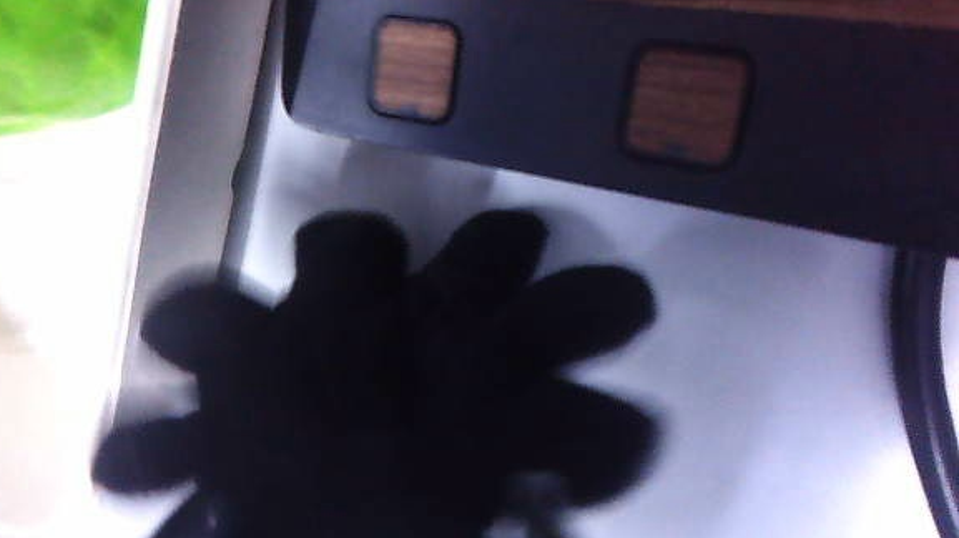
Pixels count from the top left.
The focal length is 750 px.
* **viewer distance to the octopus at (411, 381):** 0.122 meters
